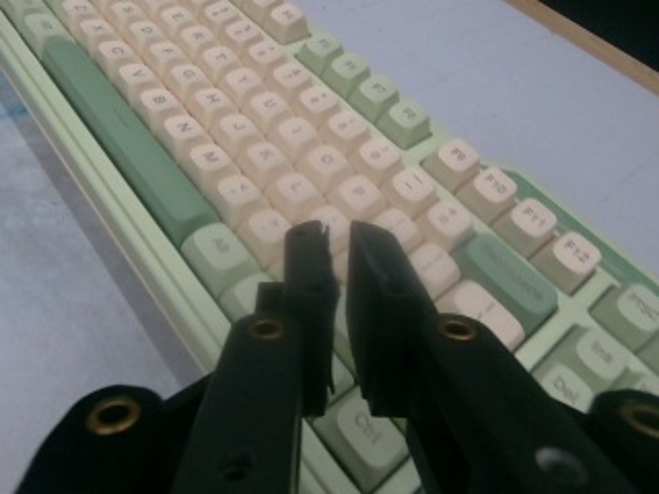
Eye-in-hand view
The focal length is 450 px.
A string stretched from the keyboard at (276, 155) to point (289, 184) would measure 0.6 inches.
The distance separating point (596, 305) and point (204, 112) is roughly 6.5 inches.
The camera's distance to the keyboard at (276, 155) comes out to 6.8 inches.
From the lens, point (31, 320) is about 5.6 inches away.
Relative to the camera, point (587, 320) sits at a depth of 6.3 inches.
